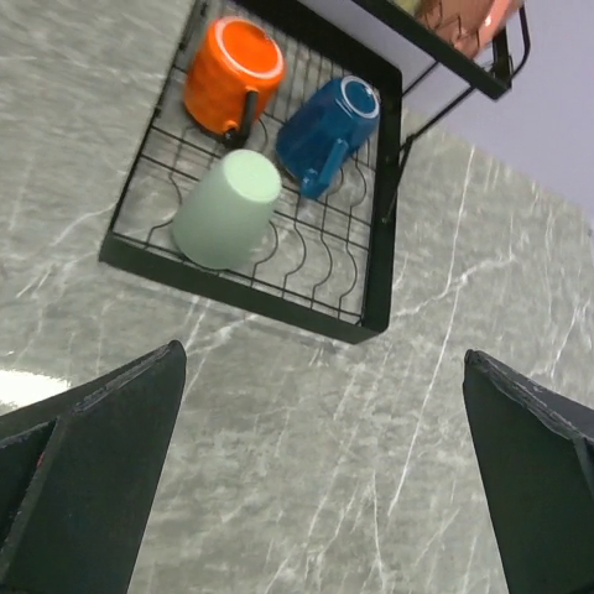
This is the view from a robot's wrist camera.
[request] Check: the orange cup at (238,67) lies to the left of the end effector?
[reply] Yes.
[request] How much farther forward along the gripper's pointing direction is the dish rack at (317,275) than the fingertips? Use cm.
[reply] 30.3 cm.
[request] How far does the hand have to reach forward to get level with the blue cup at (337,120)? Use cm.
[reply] 37.3 cm.
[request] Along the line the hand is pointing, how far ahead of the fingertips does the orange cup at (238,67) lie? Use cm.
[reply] 37.9 cm.
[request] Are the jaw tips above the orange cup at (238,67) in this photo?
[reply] No.
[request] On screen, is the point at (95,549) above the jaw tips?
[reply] No.
